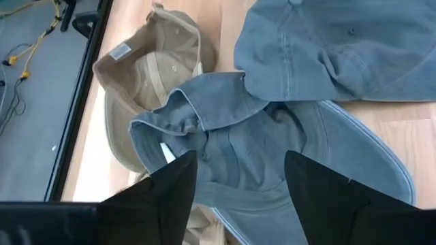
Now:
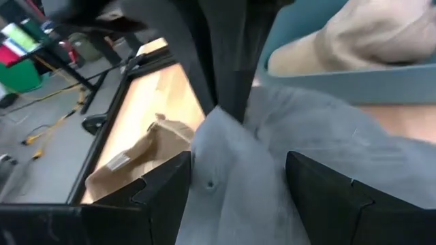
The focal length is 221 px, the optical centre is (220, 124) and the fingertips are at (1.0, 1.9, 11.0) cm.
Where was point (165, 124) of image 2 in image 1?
[164, 12]
